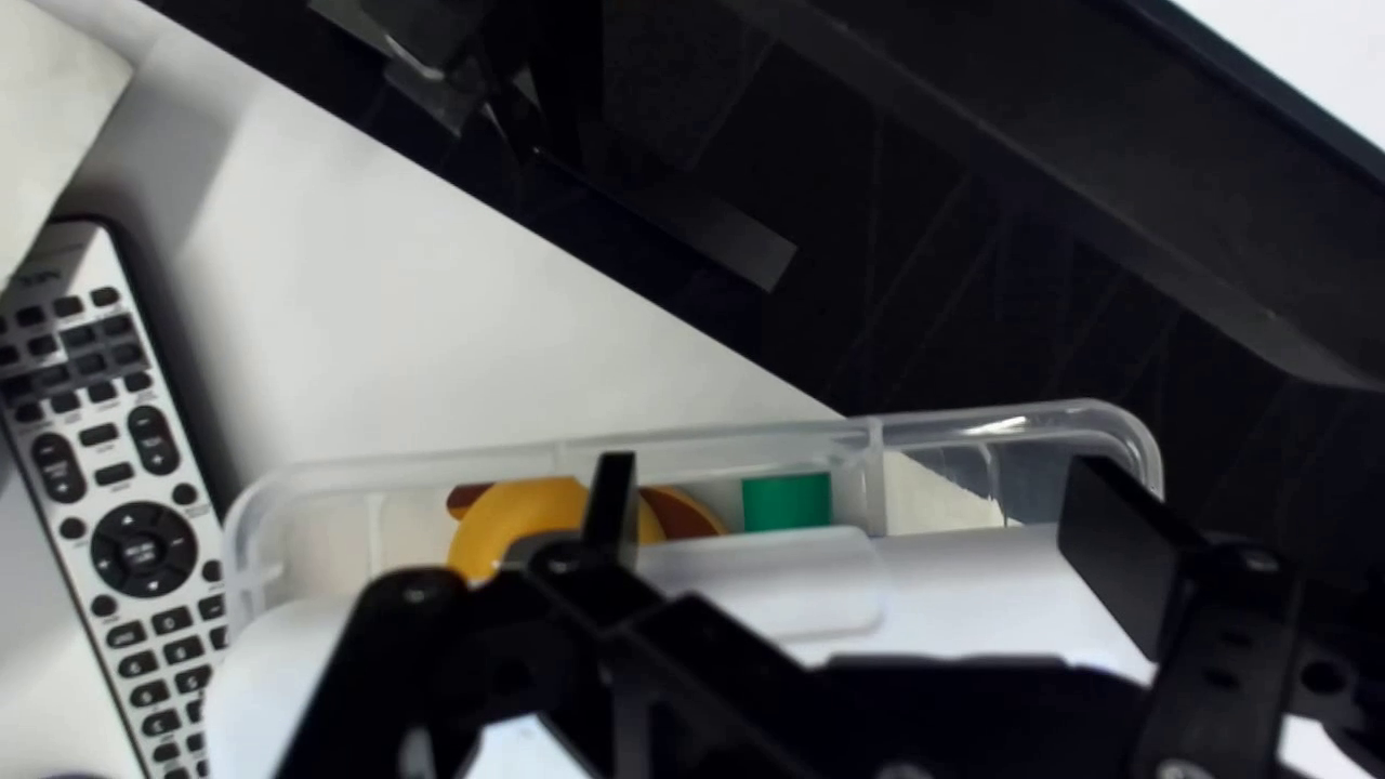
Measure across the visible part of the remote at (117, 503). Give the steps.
Physical size ~ 4.6 cm
Opposite edges: (45, 530), (200, 473)
Size in the image = sqrt((200 - 45)**2 + (530 - 473)**2) = 165 px
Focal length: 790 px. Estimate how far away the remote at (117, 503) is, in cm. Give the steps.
Distance from the camera = focal length * physical size / size in the image = 790 * 4.6 / 165 = 22.0 cm
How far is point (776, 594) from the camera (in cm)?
15.2
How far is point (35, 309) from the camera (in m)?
0.226
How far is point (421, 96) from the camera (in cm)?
18.7
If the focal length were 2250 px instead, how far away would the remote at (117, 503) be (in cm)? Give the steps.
Distance from the camera = focal length * physical size / size in the image = 2250 * 4.6 / 165 = 62.7 cm
